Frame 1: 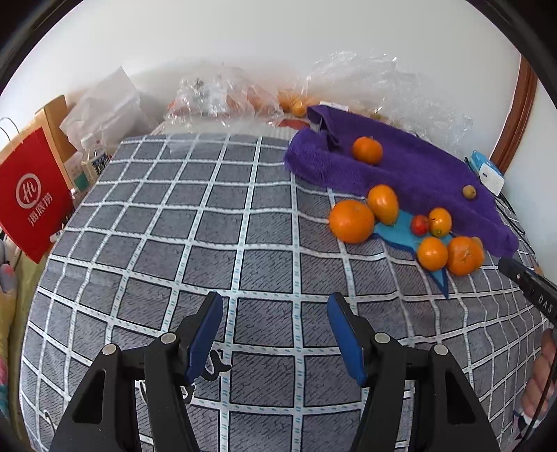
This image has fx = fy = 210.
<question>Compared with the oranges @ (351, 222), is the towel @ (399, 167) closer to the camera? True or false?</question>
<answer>False</answer>
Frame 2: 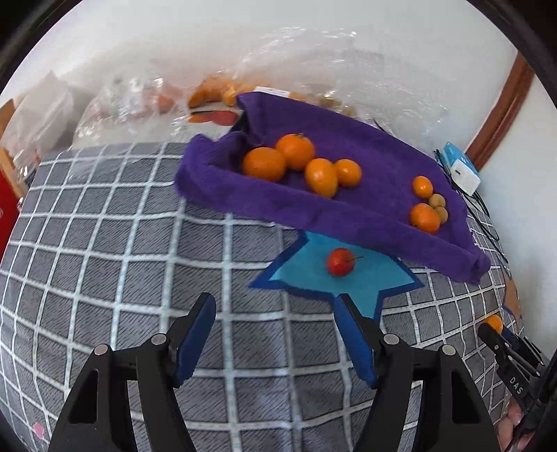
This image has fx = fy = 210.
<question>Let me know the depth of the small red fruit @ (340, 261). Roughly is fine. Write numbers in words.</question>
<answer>Sixteen centimetres</answer>
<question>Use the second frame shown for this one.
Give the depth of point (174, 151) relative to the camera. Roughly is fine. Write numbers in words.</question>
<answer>Twenty centimetres</answer>
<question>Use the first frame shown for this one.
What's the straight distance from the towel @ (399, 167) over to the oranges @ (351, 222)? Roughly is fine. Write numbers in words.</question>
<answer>Twenty centimetres</answer>
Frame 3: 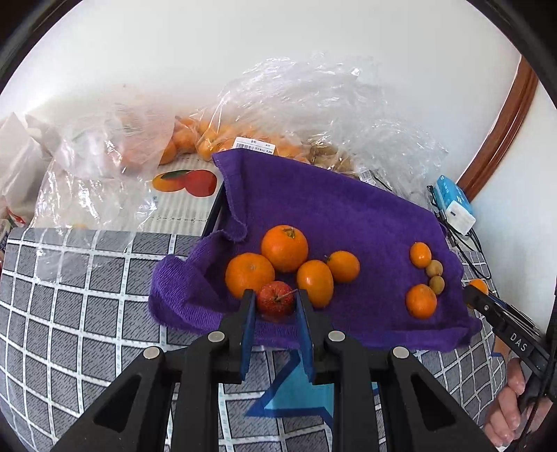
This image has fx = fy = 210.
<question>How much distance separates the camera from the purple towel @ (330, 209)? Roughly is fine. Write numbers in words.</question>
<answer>Twenty-seven centimetres</answer>
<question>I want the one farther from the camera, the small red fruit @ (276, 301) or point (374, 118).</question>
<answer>Point (374, 118)</answer>
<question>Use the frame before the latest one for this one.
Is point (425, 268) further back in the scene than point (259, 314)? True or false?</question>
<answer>True</answer>
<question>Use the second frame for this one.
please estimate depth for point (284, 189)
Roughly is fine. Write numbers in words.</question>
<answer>Sixteen centimetres</answer>
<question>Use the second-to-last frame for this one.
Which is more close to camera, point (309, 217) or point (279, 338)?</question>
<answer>Point (279, 338)</answer>
